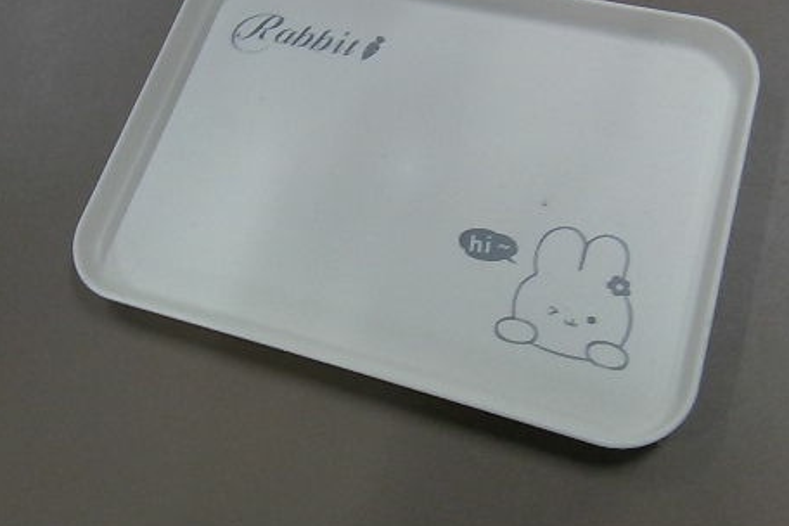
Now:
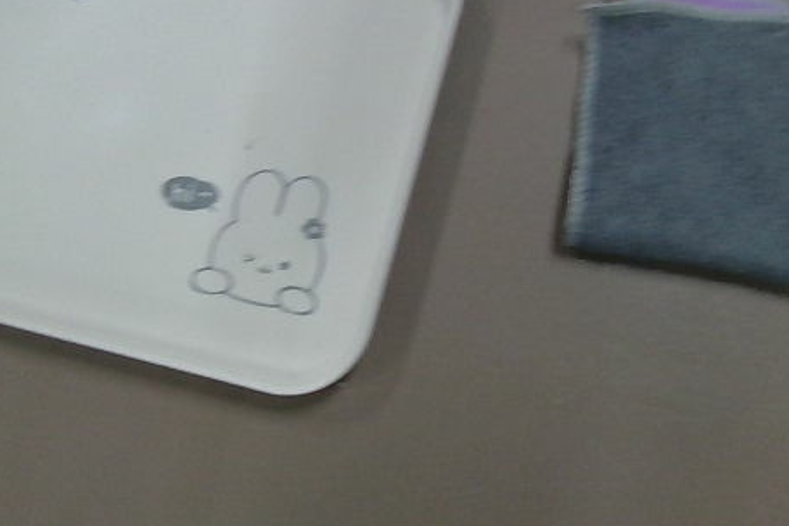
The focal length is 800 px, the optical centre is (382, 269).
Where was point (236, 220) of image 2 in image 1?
[537, 273]
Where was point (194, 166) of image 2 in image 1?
[490, 220]
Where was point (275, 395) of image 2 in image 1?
[597, 446]
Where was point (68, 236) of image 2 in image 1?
[362, 280]
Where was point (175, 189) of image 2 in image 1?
[472, 240]
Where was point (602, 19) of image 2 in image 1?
out of view
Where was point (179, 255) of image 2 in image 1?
[479, 304]
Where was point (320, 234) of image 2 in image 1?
[627, 291]
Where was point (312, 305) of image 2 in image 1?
[624, 360]
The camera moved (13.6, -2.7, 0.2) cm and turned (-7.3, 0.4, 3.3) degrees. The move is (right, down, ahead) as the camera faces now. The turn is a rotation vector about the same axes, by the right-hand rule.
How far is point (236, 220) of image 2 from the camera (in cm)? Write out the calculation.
Same point in image 1: (537, 273)
Lens distortion: small
With the camera's turn undone = (537, 273) rotated by (7.3, -0.4, -3.3) degrees = (529, 162)
Disparity in x = 529 - 236 = 293 px
Pixels from centre = 529 - 382 = 147 px
Depth = (focal length * move right - pixels from centre * move ahead) / disparity = (800 * 13.6 - 147 * 0.2) / 293 = (10880 - 29.4) / 293 = 10850.6 / 293 = 37.0 cm
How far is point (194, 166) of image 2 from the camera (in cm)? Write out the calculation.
Same point in image 1: (490, 220)
Lens distortion: small
With the camera's turn undone = (490, 220) rotated by (7.3, -0.4, -3.3) degrees = (480, 110)
Disparity in x = 480 - 194 = 286 px
Pixels from centre = 480 - 382 = 98 px
Depth = (focal length * move right - pixels from centre * move ahead) / disparity = (800 * 13.6 - 98 * 0.2) / 286 = (10880 - 19.6) / 286 = 10860.4 / 286 = 38.0 cm
